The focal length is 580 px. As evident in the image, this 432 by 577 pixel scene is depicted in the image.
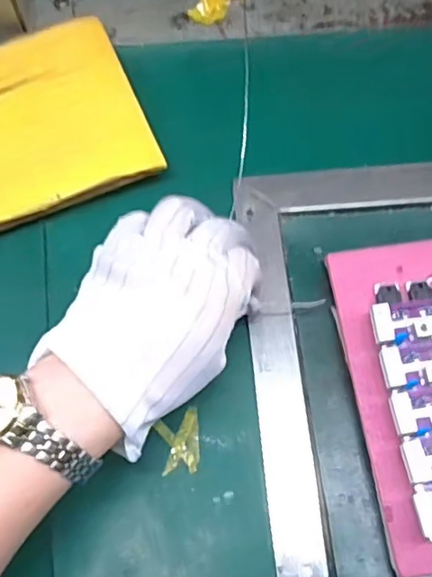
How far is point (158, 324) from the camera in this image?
0.278 metres

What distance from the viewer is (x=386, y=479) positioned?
12.59 inches

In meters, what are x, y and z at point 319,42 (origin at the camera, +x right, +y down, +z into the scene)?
(0.080, -0.186, 0.460)

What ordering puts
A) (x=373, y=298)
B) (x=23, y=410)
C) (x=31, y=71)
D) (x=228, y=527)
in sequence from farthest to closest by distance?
(x=31, y=71), (x=373, y=298), (x=228, y=527), (x=23, y=410)

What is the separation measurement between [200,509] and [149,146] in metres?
0.240

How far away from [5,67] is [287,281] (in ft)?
0.818

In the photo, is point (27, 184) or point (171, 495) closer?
point (171, 495)

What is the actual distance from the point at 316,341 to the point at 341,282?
41 mm

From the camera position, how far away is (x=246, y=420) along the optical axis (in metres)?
0.342

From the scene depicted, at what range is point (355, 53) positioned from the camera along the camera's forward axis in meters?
0.457

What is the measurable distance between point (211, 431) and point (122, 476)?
57 mm

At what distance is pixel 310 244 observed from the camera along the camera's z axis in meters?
0.394

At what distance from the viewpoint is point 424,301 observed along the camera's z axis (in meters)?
0.357

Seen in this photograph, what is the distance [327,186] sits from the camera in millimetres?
407

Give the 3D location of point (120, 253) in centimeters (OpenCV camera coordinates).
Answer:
(-4.7, -1.6, 29.5)

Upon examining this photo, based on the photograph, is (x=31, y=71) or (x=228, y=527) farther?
(x=31, y=71)

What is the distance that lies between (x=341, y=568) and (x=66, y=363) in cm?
19.0

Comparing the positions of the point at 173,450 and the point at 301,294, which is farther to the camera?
the point at 301,294

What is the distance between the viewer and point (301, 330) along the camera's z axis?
0.371 meters

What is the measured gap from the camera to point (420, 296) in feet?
1.183

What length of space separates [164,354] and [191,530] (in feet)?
0.378

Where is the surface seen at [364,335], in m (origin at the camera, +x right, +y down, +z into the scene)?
(0.092, 0.030, 0.354)

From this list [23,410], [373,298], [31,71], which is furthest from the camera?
[31,71]
